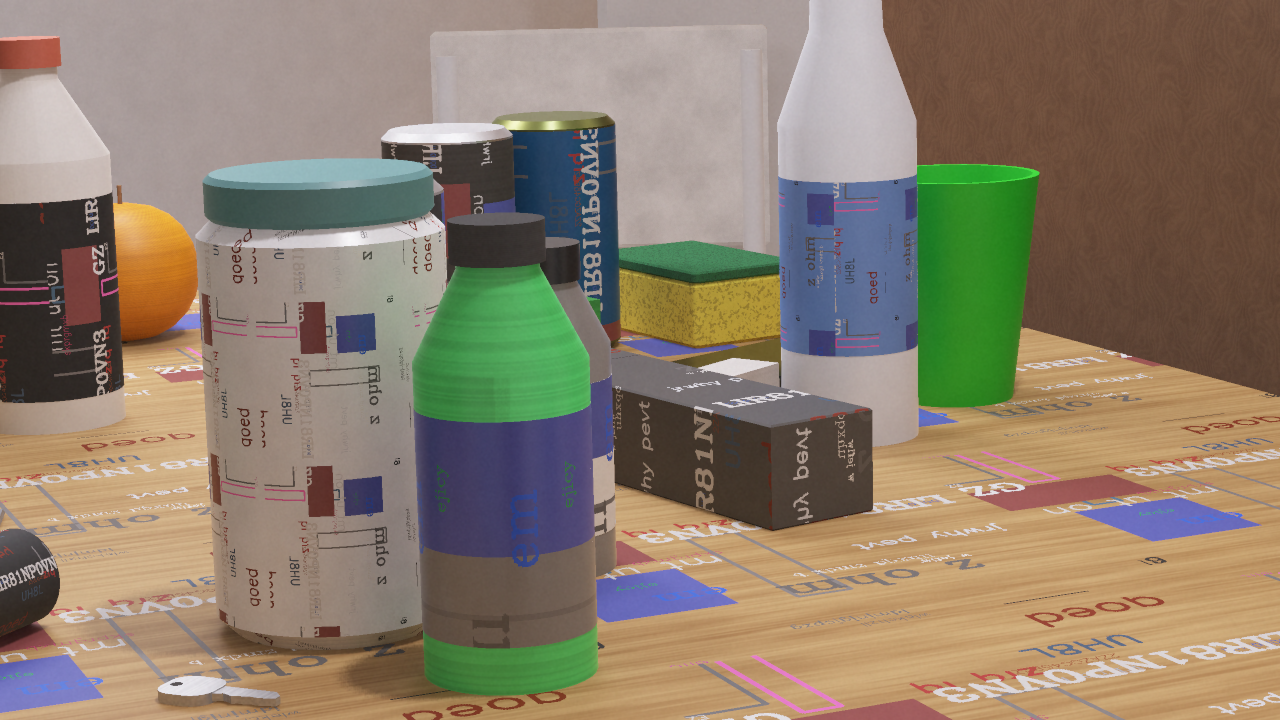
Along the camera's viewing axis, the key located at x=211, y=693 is 81 cm out.
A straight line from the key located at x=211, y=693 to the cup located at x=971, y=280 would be 50 cm long.
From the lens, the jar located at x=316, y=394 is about 84 cm away.
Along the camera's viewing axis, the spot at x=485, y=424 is 79 cm out.
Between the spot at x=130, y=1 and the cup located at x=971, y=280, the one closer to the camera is the cup located at x=971, y=280.
